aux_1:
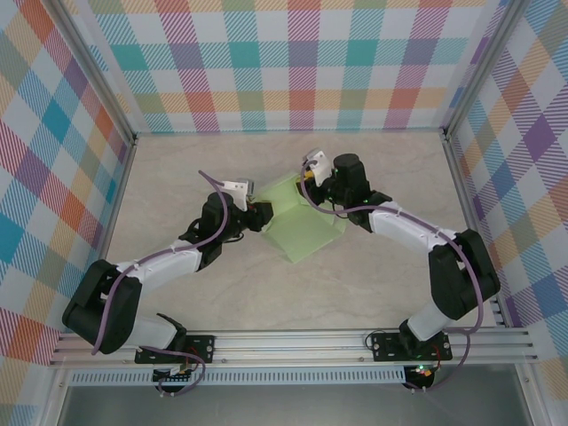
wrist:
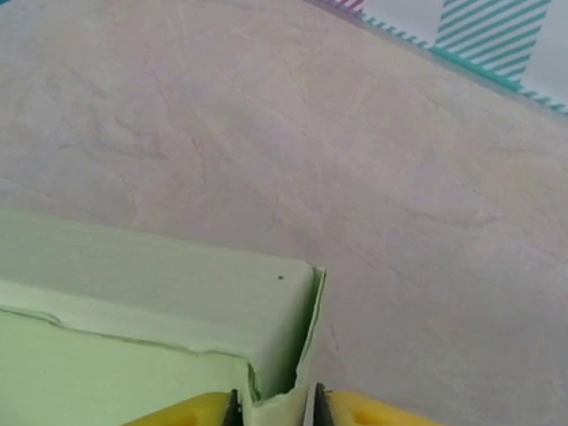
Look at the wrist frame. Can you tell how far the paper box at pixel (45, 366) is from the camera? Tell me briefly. Maybe 4.7 inches.
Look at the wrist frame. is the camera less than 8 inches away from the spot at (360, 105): No
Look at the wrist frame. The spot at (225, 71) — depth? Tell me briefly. 18.8 inches or so.
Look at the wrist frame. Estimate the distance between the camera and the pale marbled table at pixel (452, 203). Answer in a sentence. I'd say 14.5 inches.
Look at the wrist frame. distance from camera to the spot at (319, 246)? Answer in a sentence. It's 13.8 inches away.
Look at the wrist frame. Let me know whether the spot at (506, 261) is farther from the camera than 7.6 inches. Yes
